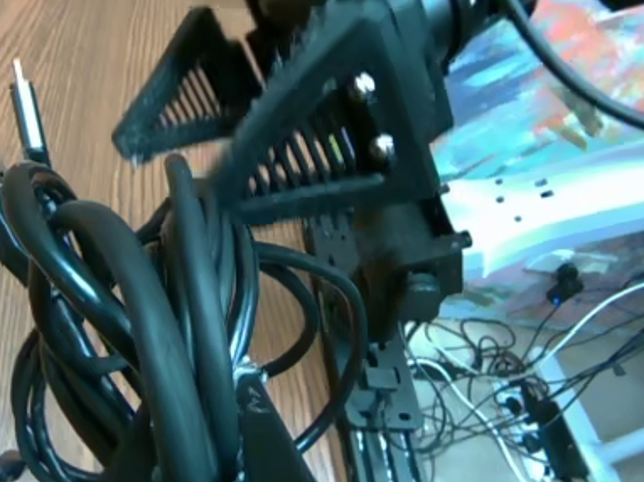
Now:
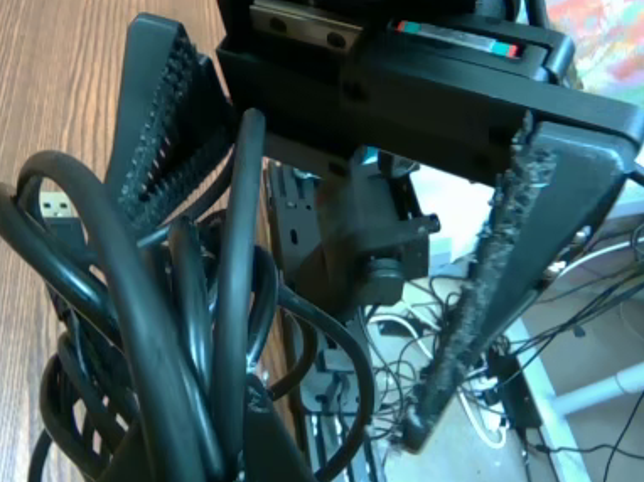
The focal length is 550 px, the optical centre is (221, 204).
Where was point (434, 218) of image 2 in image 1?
[465, 234]
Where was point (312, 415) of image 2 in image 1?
[357, 430]
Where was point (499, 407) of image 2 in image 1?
[542, 454]
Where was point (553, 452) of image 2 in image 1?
out of view
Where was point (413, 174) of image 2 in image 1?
[444, 196]
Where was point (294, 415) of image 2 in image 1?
[340, 434]
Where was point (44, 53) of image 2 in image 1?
[95, 101]
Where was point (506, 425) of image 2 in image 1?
[551, 474]
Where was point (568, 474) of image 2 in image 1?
out of view
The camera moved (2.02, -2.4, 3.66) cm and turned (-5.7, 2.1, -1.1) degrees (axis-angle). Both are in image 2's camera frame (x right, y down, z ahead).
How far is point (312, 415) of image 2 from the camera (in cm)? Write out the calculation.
Match in image 1: (357, 430)
Lens distortion: small
Corrected for the turn = (357, 430) rotated by (5.7, -2.1, 1.1) degrees = (328, 369)
Shift in y = 369 - 415 = -46 px
Pixels from centre = 369 - 204 = 165 px
Depth = (focal length * move down - pixels from centre * move ahead) / shift = (550 * (-2.4) - 165 * 3.66) / (-46) = (-1320 - 603.9) / (-46) = -1923.9 / (-46) = 41.8 cm
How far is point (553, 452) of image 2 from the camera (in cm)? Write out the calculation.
Match in image 1: out of view, so can't triangulate
Depth by eye: about 138.5 cm
